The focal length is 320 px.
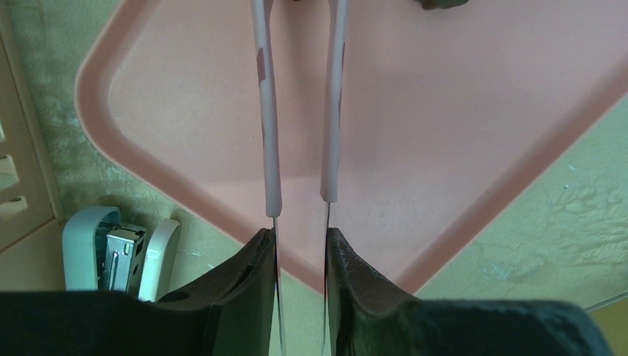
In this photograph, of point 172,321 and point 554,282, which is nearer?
point 172,321

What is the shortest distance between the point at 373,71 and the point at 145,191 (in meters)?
0.14

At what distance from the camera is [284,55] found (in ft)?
0.52

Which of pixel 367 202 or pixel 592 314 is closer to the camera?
pixel 367 202

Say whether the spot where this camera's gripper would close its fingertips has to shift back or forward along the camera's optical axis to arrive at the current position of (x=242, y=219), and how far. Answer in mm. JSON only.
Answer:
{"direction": "forward", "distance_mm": 39}

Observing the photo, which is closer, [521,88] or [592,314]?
[521,88]

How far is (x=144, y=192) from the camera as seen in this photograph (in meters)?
0.18

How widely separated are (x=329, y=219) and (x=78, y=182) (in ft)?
0.47

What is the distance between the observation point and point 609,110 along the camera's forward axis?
0.18 metres

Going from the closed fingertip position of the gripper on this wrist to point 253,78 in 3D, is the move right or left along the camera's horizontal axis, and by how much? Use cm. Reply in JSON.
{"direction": "left", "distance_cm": 2.5}

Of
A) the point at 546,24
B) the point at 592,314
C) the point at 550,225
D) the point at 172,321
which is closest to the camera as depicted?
the point at 172,321

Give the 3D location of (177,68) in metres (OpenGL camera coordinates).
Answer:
(-0.070, 0.055, -0.156)

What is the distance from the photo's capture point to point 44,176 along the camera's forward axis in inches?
6.48

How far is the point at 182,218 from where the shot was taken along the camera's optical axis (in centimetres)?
18.6

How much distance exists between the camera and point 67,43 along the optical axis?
15.0 cm

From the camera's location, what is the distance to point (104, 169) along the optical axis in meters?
0.17

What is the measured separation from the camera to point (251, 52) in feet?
0.51

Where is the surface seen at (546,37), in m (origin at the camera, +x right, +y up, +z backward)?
(0.120, 0.076, -0.166)

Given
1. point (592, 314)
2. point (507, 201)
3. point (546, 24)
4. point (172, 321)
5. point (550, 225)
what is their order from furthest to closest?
1. point (592, 314)
2. point (550, 225)
3. point (507, 201)
4. point (546, 24)
5. point (172, 321)

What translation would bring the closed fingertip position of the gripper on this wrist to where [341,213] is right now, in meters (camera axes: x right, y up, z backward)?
(0.021, 0.005, -0.044)

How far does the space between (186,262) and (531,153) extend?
0.718 ft

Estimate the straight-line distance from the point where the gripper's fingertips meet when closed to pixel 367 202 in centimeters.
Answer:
5.8

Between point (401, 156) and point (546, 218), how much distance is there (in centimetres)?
11.4

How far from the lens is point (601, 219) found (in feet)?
0.70

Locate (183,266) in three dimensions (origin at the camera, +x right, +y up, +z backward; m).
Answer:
(-0.084, -0.053, -0.197)

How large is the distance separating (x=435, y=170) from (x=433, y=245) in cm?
5.1

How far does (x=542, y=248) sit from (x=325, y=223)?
0.502ft
